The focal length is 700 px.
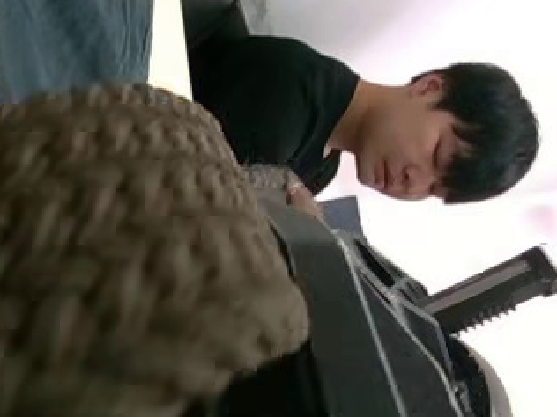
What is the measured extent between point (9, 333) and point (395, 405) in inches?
1.34

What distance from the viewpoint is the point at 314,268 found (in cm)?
7.6

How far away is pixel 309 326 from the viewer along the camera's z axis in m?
0.068

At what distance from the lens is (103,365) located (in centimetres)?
5.5

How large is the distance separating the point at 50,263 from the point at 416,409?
3.5cm

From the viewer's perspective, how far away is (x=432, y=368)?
70mm

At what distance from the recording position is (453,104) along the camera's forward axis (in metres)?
1.057

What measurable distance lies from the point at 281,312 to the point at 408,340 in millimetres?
15

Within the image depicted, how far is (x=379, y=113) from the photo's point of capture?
1091 millimetres

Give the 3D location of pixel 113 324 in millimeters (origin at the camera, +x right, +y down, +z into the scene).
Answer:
(-14, 10, 57)

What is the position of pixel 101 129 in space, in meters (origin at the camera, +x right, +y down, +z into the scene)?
(-0.017, -0.008, 0.067)

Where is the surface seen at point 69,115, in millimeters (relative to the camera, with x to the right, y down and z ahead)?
(-21, -9, 67)

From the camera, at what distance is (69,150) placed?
0.064 meters

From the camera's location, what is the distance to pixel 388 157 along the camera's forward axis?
1.092m

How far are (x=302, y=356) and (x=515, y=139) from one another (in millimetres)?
1048

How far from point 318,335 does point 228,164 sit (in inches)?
0.82

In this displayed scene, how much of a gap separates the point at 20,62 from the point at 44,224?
0.253 meters

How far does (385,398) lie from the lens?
0.064 metres
